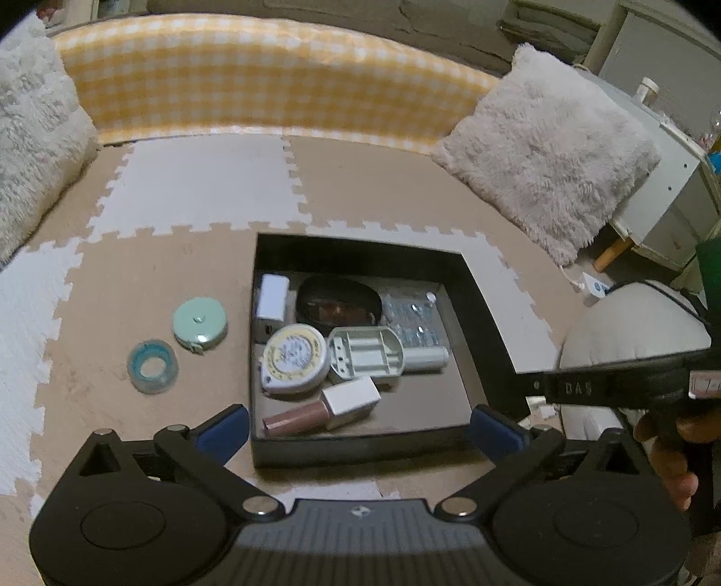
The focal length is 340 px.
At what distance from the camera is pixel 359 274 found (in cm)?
32.4

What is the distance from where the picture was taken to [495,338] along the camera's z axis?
0.883 feet

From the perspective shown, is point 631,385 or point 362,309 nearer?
point 631,385

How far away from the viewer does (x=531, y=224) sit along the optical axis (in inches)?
21.24

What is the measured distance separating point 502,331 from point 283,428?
0.913 feet

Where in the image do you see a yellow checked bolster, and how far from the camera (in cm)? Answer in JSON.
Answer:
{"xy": [252, 77], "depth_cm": 42.1}

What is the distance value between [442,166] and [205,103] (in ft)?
1.587

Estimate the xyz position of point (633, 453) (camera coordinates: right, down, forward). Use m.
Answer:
(0.078, 0.035, 0.067)

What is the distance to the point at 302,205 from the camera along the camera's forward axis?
420 millimetres

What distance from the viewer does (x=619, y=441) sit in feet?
0.240

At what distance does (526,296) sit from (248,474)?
41.3 centimetres

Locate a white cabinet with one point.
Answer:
[666,180]

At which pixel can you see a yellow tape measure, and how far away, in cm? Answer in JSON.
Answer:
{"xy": [294, 355], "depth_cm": 24.9}

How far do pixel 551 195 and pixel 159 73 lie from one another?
704 millimetres

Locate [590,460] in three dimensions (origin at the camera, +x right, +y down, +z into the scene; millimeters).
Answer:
(61, 35, 68)

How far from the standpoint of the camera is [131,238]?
311mm

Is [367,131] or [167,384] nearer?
[167,384]

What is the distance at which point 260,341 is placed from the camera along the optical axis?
27.6 cm

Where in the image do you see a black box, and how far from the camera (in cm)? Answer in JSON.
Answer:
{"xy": [476, 293], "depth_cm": 29.4}

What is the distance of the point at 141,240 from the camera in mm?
313

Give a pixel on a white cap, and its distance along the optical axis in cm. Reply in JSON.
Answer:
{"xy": [351, 397], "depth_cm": 23.7}

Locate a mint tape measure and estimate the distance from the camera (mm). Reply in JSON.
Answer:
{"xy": [201, 322], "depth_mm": 263}

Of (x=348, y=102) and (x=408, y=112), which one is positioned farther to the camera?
(x=408, y=112)
